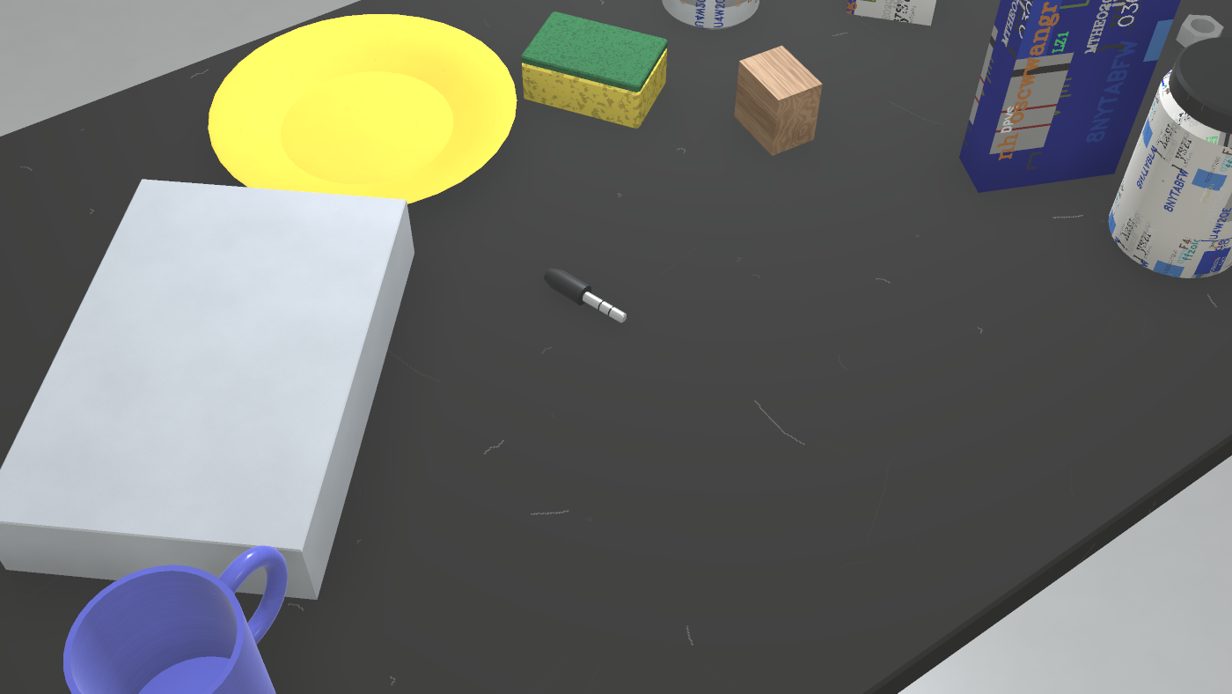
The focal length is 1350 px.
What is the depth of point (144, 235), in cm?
78.4
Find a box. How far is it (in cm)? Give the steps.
Location: (210, 387)
Edge pixels: (62, 344), (364, 429)
Size in the image = sqrt((364 - 62)^2 + (429 - 344)^2) = 314 px
True size ≈ 16.9 cm
Depth = focal length * true size / size in the image = 1350 * 16.9 / 314 = 72.7 cm
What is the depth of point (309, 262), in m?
0.771
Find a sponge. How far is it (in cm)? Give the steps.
Location: (594, 69)
Edge pixels: (524, 52), (663, 86)
Size in the image = sqrt((663 - 524)^2 + (86 - 52)^2) = 143 px
True size ≈ 9.8 cm
Depth = focal length * true size / size in the image = 1350 * 9.8 / 143 = 92.5 cm
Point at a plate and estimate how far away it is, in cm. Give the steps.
Location: (363, 108)
Edge pixels: (218, 89), (513, 120)
Size in the image = sqrt((513 - 218)^2 + (120 - 89)^2) = 297 px
True size ≈ 20.2 cm
Depth = focal length * true size / size in the image = 1350 * 20.2 / 297 = 91.8 cm
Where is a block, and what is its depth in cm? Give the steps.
Location: (777, 99)
Edge pixels: (740, 61), (813, 137)
Size in the image = sqrt((813 - 740)^2 + (137 - 61)^2) = 105 px
True size ≈ 7.1 cm
Depth = focal length * true size / size in the image = 1350 * 7.1 / 105 = 91.3 cm
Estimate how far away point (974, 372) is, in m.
0.782
